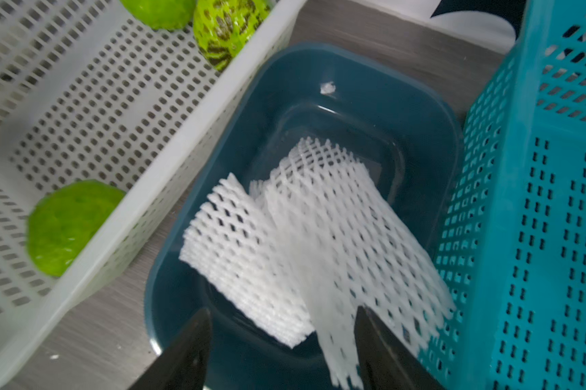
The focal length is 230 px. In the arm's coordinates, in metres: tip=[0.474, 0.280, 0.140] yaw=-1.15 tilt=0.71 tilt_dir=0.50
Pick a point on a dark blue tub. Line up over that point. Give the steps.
Dark blue tub: pixel (326, 70)
Going straight down, the gripper lands at: (295, 296)
Offset right in the image ≈ 0.025 m
Offset up in the image ≈ 0.162 m
Image right, in the arm's axes = (cos(yaw), sin(yaw)) = (cos(-1.15), sin(-1.15)) = (0.408, -0.913)
Image up, in the arm's axes = (-sin(yaw), cos(yaw)) = (0.913, 0.408)
Move = offset right * image right + offset up * image up = 0.025 * (0.408, -0.913) + 0.162 * (0.913, 0.408) = (0.158, 0.043) m
Goal = tip + move = (0.474, 0.280) + (0.158, 0.043) = (0.632, 0.323) m
Length of the move = sqrt(0.158^2 + 0.043^2) = 0.164 m
Lined up already (within 0.02 m)? 0.164 >= 0.02, so no
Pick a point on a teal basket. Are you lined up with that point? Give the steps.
Teal basket: pixel (556, 194)
Going straight down, the gripper lands at: (295, 296)
Offset right in the image ≈ 0.235 m
Offset up in the image ≈ 0.074 m
Image right, in the arm's axes = (cos(yaw), sin(yaw)) = (cos(-1.15), sin(-1.15)) = (0.408, -0.913)
Image up, in the arm's axes = (-sin(yaw), cos(yaw)) = (0.913, 0.408)
Move = offset right * image right + offset up * image up = 0.235 * (0.408, -0.913) + 0.074 * (0.913, 0.408) = (0.163, -0.184) m
Goal = tip + move = (0.474, 0.280) + (0.163, -0.184) = (0.637, 0.096) m
Length of the move = sqrt(0.163^2 + (-0.184)^2) = 0.246 m
Lined up (within 0.02 m)? 0.246 >= 0.02, so no
